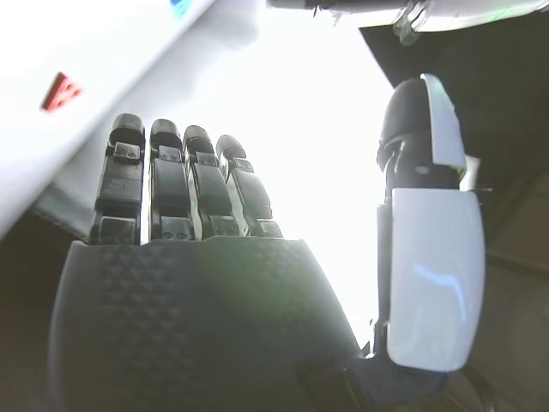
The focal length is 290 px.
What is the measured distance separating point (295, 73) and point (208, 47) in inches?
6.61

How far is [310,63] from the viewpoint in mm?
560

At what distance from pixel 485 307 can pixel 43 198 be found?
77.50 inches

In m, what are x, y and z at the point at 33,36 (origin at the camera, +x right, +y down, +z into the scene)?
(-0.197, -0.150, 0.215)

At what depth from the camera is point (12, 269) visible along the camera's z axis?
21.62 inches

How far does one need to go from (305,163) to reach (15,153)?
18.54 inches

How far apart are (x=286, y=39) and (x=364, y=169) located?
31.4cm

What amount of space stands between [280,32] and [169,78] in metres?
0.22

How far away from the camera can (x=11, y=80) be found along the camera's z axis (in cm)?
22.7

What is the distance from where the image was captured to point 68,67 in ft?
0.94

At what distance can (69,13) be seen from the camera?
0.761ft

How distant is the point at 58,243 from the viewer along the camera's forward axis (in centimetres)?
57.3

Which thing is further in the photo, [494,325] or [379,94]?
[494,325]

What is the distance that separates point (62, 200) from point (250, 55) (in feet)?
1.44

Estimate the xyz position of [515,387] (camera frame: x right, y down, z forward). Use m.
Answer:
(1.082, 0.753, 1.285)

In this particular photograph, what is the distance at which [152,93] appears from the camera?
0.50 m

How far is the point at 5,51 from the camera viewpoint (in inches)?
7.88

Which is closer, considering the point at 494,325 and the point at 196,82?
the point at 196,82

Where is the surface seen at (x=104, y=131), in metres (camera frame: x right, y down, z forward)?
(-0.317, -0.168, 0.498)

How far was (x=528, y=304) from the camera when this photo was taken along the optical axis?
1418mm

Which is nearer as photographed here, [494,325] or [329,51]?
[329,51]
